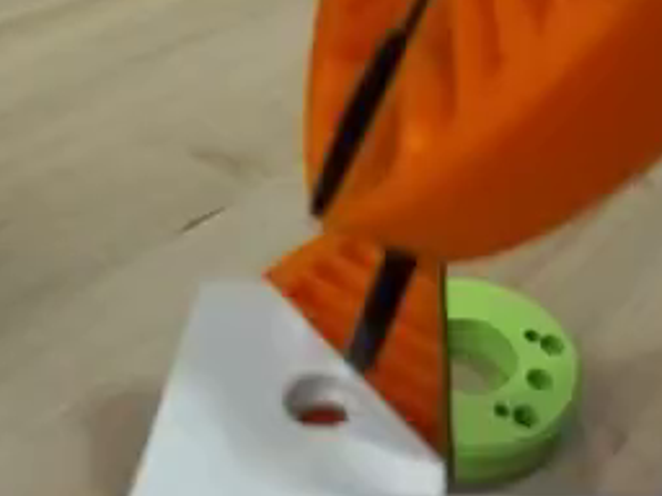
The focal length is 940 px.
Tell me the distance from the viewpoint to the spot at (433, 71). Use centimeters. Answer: 12.9 cm.
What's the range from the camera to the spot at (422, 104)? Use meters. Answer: 0.128 m.
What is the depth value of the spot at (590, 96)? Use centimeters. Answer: 10.9 cm.
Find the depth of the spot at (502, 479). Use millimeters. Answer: 338 mm.
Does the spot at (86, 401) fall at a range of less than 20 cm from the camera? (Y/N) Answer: N.
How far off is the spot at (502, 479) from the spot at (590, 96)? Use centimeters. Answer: 25.1 cm.
